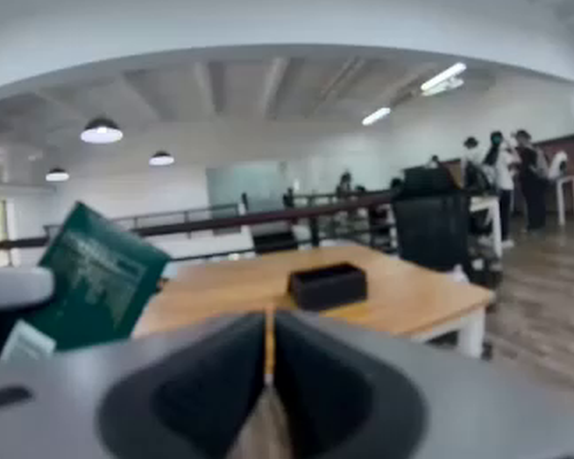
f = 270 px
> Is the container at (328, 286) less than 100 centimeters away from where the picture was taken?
yep
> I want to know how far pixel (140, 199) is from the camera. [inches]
From where the picture was taken, pixel (140, 199) is about 262.3 inches away.
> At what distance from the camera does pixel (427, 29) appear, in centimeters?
In camera coordinates, pixel (427, 29) has a depth of 180.5 centimeters.
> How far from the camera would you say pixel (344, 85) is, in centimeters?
Along the camera's viewing axis, pixel (344, 85) is 546.6 centimeters out.
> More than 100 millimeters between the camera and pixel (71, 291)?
yep
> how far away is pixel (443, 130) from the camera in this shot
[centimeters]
In this image, the depth of pixel (443, 130) is roughly 539.7 centimeters.
